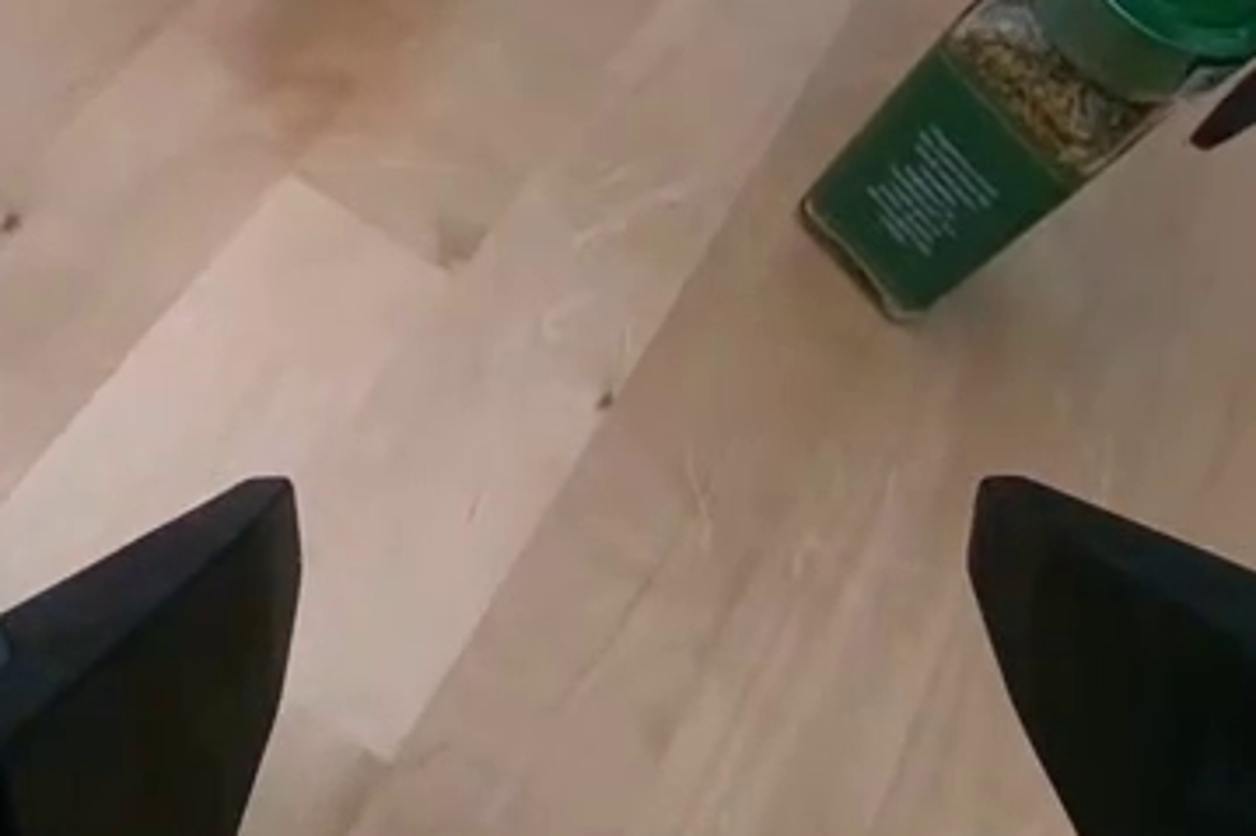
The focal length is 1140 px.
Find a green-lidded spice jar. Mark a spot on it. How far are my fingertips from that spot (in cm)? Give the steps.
Where the fingertips would meet: at (628, 547), depth ≈ 11.0 cm
Green-lidded spice jar: at (1131, 15), depth ≈ 19.6 cm
Ahead = object depth − fingertip depth = 19.6 − 11.0 = 8.6 cm
Right of the fingertips ≈ 9.6 cm
Down from the fingertips ≈ -7.7 cm
Straight-line distance = √(ahead² + right² + down²) = √(8.6² + 9.6² + (-7.7)²) = 15.0 cm
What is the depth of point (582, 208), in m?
0.281
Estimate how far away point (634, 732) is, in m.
0.233
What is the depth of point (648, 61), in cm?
30.3
